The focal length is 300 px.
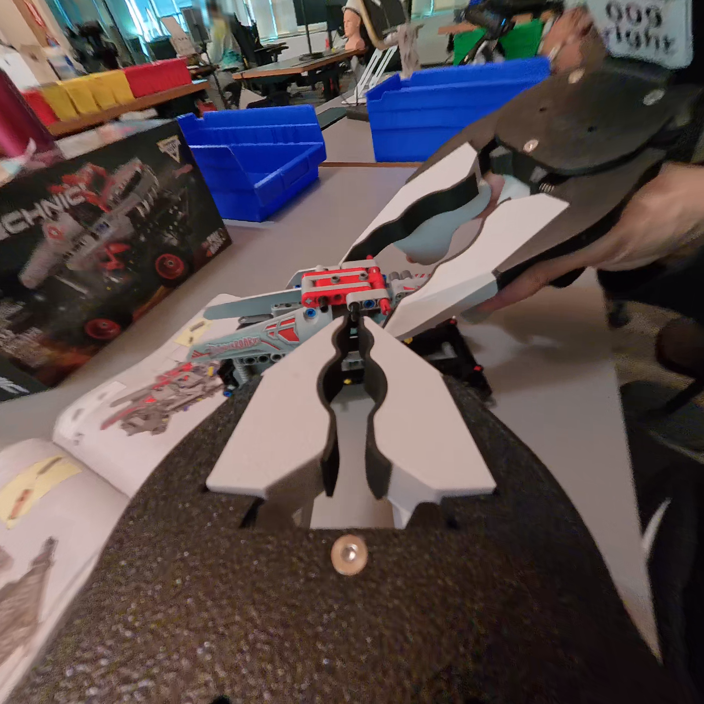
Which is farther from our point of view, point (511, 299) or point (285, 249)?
point (285, 249)

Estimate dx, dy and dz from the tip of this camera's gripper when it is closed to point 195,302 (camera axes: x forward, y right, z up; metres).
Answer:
(0.179, -0.176, 0.041)

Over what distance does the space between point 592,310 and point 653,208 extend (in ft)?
0.44

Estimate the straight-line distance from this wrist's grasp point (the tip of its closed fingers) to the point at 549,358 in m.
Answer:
0.17

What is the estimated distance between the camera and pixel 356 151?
0.63 meters

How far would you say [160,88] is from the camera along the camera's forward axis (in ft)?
5.19

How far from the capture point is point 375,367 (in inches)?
4.00

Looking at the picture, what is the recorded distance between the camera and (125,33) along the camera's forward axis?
433.3 centimetres

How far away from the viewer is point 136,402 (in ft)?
0.77

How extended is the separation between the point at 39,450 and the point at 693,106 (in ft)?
1.31

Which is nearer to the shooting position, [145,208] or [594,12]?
[594,12]

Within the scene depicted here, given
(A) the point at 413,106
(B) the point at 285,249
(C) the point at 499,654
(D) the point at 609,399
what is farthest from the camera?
(A) the point at 413,106

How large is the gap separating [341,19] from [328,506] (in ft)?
16.69

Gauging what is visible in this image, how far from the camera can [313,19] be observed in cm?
413.8

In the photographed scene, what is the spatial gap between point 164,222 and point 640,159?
0.39 metres

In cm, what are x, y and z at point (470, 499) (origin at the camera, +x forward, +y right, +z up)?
(6.3, 2.5, -3.1)

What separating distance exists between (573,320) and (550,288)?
0.04 meters

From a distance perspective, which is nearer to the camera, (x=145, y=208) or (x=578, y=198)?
(x=578, y=198)

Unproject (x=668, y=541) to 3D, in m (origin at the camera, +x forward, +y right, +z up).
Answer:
(0.166, 0.178, -0.106)

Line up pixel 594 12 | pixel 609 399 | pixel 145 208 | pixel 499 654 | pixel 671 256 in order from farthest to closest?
pixel 145 208 → pixel 609 399 → pixel 671 256 → pixel 594 12 → pixel 499 654

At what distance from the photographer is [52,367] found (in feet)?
0.87

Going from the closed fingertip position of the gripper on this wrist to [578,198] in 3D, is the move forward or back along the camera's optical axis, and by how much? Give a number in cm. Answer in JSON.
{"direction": "back", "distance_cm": 3.0}

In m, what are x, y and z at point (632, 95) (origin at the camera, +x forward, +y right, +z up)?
(0.124, 0.117, 0.108)

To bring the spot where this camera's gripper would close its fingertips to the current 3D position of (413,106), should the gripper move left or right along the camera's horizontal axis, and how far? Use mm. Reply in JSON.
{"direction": "right", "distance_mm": 98}

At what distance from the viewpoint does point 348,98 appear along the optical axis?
1.03 meters

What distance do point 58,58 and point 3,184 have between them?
221.9cm

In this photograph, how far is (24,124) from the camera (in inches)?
14.80
